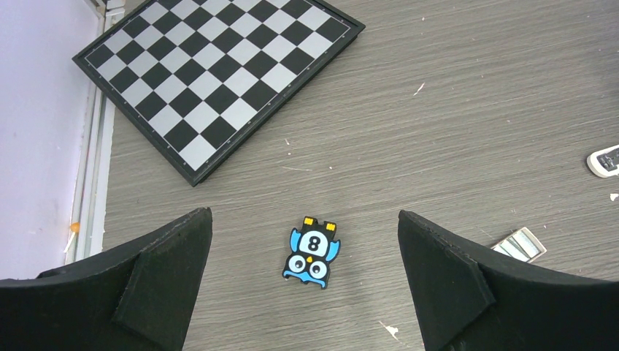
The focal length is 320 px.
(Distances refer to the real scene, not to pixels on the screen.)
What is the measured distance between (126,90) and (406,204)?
402 mm

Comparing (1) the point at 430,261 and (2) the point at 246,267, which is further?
(2) the point at 246,267

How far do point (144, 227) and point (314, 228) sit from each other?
0.692ft

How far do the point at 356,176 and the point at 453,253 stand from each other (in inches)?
11.30

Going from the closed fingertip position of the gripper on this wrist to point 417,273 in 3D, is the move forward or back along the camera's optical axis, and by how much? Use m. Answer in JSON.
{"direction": "back", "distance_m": 0.027}

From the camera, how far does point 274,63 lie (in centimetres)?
42.5

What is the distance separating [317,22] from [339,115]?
5.77 inches

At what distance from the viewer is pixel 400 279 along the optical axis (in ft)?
1.083

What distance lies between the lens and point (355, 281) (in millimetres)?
334

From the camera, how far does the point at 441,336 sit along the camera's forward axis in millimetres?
100

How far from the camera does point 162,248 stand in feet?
0.324

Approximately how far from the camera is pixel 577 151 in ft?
1.173

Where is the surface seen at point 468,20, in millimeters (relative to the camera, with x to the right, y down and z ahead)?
(227, -223, 443)

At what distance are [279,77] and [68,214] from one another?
0.353m

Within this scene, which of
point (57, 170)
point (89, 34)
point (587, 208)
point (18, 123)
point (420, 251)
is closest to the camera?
point (420, 251)

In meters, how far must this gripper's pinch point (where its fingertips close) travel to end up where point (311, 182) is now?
0.231

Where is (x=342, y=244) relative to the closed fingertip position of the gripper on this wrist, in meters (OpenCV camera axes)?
(0.039, 0.056, 0.201)

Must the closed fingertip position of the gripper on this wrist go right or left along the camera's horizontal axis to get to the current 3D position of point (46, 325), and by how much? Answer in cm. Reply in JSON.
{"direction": "left", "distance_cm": 4.5}

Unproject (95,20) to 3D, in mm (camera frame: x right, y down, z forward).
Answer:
(-369, -271, 538)

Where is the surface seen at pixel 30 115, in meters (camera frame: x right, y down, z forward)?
(-0.358, -0.079, 0.400)

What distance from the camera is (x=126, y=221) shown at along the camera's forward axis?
1.271ft

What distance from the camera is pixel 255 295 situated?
0.340m

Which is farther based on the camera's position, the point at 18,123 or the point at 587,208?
the point at 18,123

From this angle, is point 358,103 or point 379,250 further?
point 358,103

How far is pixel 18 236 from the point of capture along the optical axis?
0.369 metres

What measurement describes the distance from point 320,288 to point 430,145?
21.2 cm

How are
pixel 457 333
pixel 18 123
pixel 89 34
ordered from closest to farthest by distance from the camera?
pixel 457 333 < pixel 18 123 < pixel 89 34
